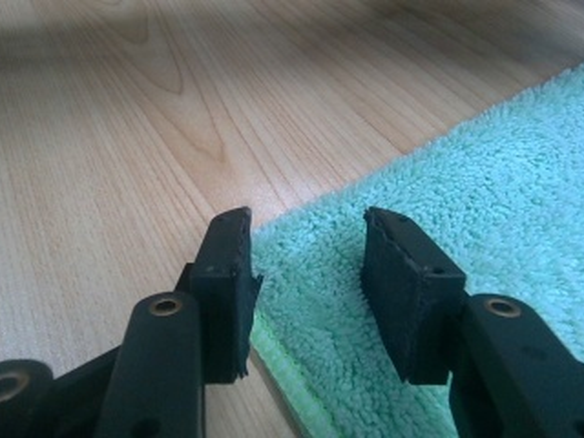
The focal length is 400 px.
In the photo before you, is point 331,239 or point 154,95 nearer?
point 331,239

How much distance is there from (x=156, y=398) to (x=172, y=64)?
0.492 ft

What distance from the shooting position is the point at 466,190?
0.107m

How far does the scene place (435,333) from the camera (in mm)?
71

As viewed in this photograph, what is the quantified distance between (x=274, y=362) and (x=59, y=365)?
59 mm

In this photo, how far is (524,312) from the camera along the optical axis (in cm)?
6.6

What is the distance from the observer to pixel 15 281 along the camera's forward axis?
11.2 centimetres

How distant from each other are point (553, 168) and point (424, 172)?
0.038 metres

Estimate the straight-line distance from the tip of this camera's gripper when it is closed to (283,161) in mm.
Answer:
37

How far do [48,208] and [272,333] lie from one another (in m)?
0.089

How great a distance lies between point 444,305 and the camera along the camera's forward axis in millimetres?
70

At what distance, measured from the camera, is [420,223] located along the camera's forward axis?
101mm

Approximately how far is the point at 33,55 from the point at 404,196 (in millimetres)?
169

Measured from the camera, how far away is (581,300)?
9.1 centimetres

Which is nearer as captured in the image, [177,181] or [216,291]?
[216,291]

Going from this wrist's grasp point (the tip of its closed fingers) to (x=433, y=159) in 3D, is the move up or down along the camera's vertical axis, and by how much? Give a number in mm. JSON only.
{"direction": "up", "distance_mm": 24}

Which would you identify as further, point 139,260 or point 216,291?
point 139,260

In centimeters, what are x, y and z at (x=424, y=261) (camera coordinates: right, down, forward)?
(2.4, 0.8, 7.2)

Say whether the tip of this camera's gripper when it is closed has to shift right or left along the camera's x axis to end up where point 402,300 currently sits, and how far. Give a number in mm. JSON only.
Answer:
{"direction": "right", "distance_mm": 17}

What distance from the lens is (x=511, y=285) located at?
3.66 inches

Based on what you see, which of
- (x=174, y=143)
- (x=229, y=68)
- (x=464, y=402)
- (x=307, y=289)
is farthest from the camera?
(x=229, y=68)

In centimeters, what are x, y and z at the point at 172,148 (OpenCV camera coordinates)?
(-4.3, -2.5, 14.0)

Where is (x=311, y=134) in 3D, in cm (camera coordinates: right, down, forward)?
(0.7, -3.1, 14.5)

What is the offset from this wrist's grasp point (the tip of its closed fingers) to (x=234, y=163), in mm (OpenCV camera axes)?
(-24, -26, 25)

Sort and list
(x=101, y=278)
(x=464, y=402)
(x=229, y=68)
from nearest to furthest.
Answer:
(x=464, y=402)
(x=101, y=278)
(x=229, y=68)

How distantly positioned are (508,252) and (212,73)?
127mm

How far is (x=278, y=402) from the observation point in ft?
0.297
